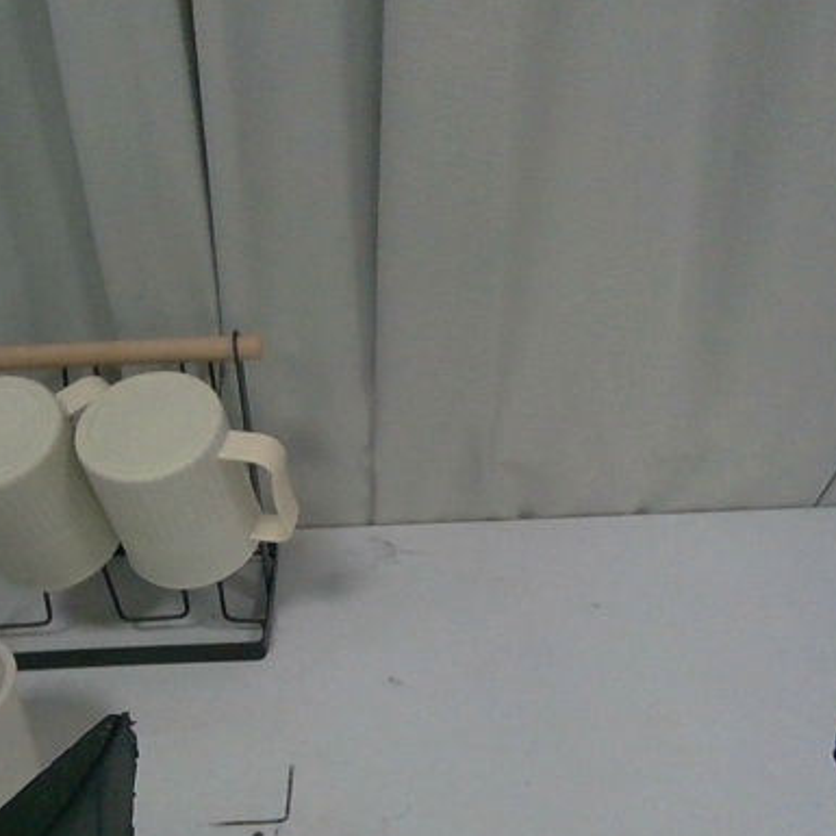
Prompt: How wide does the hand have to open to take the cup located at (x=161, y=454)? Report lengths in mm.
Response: 89 mm wide.

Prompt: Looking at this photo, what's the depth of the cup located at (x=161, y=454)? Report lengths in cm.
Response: 42 cm, roughly.

